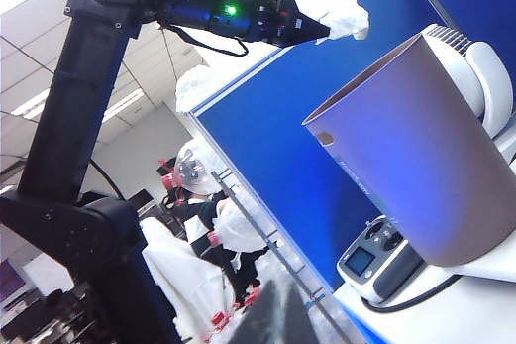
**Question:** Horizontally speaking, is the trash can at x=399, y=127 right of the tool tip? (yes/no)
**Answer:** yes

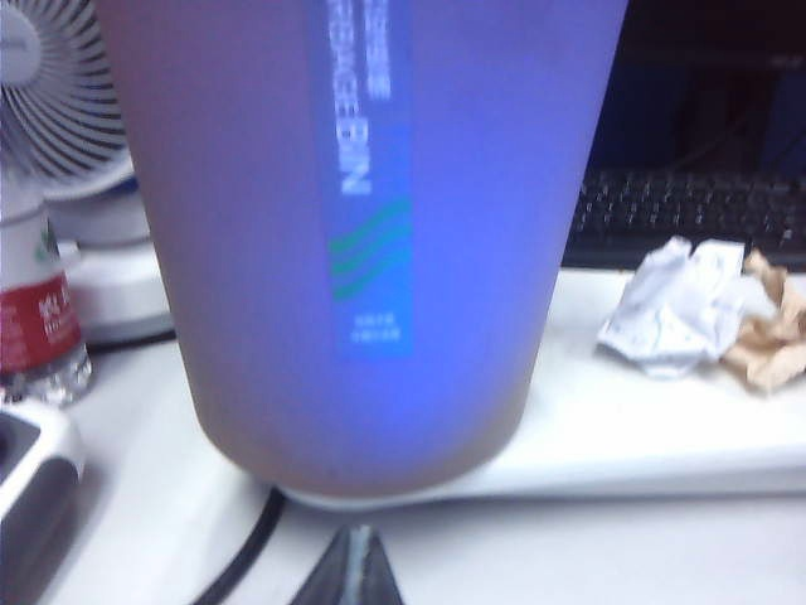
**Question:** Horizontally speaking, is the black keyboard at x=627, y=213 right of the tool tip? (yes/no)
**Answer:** yes

